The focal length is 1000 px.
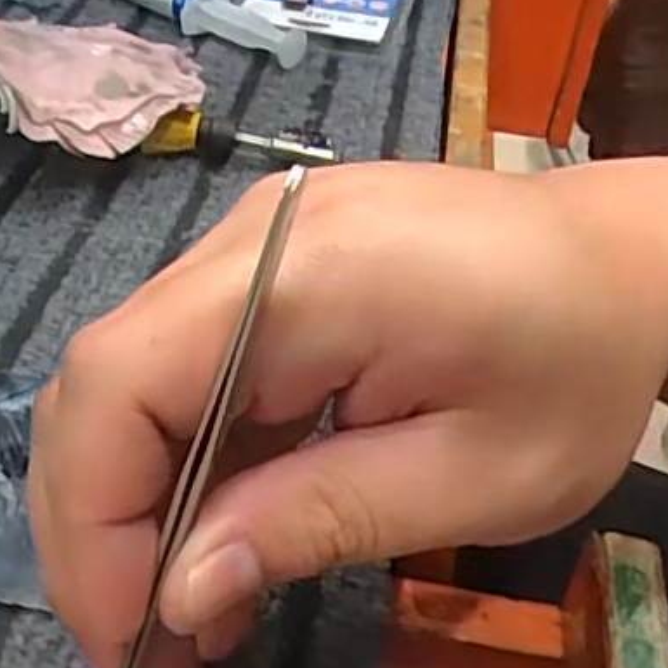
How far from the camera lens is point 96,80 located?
381 millimetres

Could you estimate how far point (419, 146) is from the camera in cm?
45.0

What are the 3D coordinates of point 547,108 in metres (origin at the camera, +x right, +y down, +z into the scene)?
(0.203, -0.215, 0.956)

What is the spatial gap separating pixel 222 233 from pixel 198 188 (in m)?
0.225

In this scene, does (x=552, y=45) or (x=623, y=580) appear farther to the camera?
(x=552, y=45)

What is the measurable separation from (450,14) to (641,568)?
1.233 ft

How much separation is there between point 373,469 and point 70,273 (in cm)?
20.0

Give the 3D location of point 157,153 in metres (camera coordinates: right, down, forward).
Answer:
(-0.073, -0.074, 0.403)

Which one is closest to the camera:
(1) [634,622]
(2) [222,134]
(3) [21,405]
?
(1) [634,622]

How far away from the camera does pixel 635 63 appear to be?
41.16 inches

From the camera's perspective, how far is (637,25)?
101.3cm

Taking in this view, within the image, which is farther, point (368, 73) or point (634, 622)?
point (368, 73)

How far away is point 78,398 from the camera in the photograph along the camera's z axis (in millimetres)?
155

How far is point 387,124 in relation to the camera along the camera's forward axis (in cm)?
45.6

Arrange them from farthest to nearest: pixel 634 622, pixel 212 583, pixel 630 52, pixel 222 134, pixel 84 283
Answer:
pixel 630 52
pixel 222 134
pixel 84 283
pixel 634 622
pixel 212 583

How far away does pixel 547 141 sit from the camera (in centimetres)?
92.7

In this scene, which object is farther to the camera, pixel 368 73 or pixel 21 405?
pixel 368 73

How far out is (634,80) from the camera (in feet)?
3.478

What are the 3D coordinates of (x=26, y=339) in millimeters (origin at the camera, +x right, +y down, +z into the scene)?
(-100, 2, 318)

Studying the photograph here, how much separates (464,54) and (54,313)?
0.300m

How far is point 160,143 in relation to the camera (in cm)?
40.0

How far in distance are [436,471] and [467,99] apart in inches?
13.46
